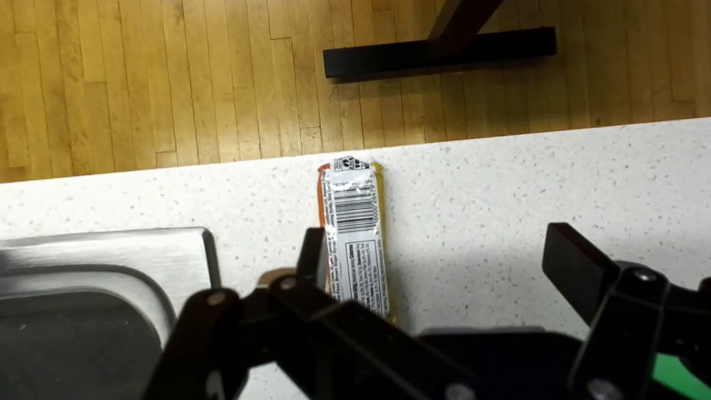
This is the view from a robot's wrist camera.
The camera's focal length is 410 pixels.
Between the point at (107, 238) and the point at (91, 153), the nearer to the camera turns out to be the point at (107, 238).
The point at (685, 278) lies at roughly 283 millimeters from the camera.
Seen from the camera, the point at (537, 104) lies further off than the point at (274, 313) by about 1033 millimeters.
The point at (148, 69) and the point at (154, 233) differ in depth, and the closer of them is the point at (154, 233).
